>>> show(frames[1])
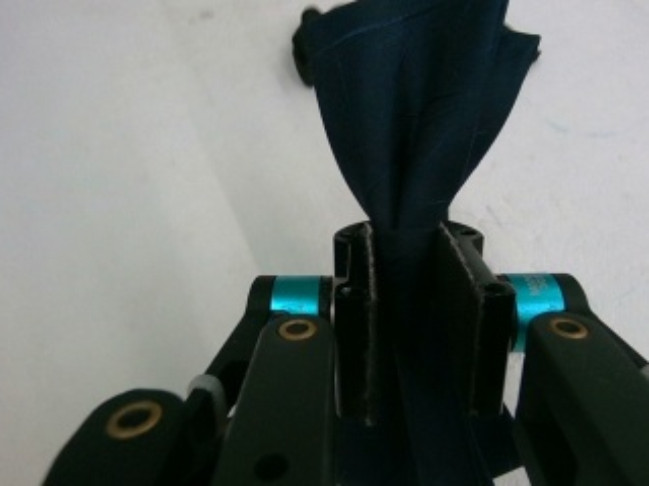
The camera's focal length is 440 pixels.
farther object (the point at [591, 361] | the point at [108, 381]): The point at [108, 381]
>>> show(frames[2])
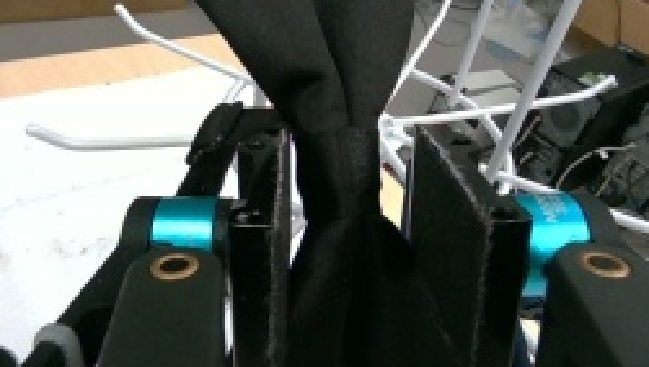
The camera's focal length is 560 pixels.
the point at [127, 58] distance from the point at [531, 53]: 213.0 cm
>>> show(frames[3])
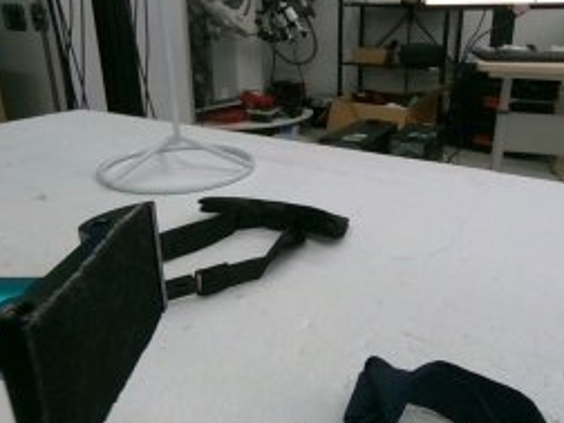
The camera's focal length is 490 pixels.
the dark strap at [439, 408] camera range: 16.5 cm
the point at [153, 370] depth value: 20.0 cm
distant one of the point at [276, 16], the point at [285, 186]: The point at [276, 16]
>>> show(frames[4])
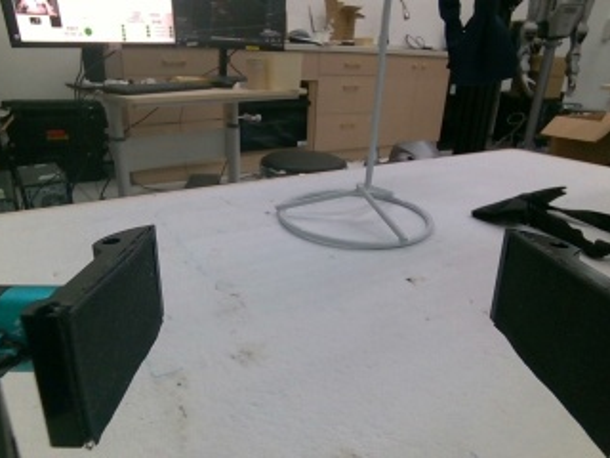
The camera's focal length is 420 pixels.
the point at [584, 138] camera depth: 151.2 cm
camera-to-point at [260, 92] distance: 159.7 cm
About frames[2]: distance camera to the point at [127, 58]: 58.3 cm
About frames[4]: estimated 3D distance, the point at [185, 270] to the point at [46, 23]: 150.8 cm
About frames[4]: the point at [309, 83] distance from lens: 263.9 cm
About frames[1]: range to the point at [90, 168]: 22.3 cm
